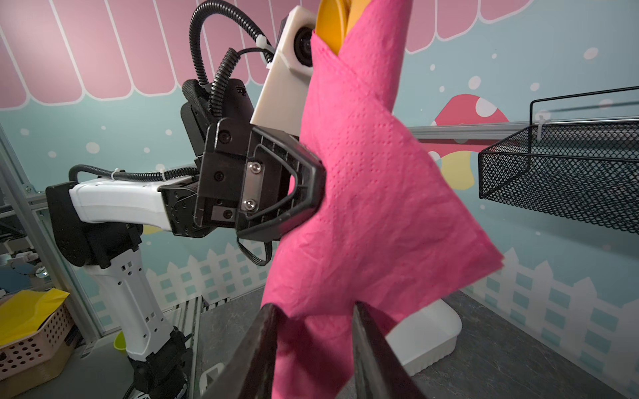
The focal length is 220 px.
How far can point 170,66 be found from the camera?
62.7 cm

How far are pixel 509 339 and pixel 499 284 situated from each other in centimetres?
12.4

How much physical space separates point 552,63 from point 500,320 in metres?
0.524

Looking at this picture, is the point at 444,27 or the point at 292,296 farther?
the point at 444,27

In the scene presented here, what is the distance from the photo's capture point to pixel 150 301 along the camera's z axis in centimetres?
41.2

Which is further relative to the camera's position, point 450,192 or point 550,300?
point 550,300

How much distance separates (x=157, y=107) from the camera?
0.634 m

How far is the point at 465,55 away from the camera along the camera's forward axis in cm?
53.3

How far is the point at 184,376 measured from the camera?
49.4cm

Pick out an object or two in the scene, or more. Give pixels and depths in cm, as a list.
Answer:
- paper napkin (373,193): 7.4 cm
- utensils (331,24): 9.5 cm

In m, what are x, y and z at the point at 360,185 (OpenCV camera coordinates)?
(0.015, -0.002, 0.074)

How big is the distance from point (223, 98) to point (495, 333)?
2.282 feet

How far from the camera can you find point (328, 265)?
81mm

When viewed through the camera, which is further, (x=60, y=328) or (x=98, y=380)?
(x=60, y=328)

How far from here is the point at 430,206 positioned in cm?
7.0

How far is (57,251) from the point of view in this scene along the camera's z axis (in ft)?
1.961

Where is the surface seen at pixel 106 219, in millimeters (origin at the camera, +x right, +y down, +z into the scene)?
(-278, 36, 299)

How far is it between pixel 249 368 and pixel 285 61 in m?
0.147
